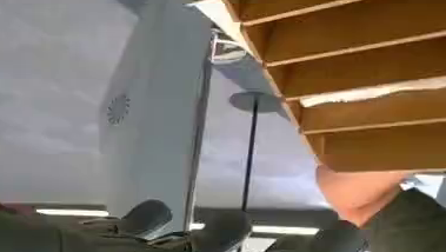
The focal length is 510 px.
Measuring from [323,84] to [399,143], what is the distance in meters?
0.061

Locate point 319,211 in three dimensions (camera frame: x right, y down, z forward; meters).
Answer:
(1.058, 0.939, 5.646)

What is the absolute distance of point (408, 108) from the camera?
0.842 feet

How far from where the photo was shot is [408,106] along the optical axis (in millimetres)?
257

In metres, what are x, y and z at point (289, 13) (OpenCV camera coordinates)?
(0.029, -0.050, 0.225)

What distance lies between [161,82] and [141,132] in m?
0.164

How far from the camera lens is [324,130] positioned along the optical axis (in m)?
0.280

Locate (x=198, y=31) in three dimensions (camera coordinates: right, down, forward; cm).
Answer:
(-7.7, -29.1, 156.0)

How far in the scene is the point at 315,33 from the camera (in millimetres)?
246

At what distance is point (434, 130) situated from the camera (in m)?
0.276

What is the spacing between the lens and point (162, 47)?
1.445 meters

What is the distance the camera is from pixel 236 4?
0.239 m

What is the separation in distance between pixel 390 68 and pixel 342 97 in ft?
0.131

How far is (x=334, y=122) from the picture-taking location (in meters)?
0.277

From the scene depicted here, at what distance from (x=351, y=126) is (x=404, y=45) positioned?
5.1 centimetres

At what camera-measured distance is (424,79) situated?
23.2 cm
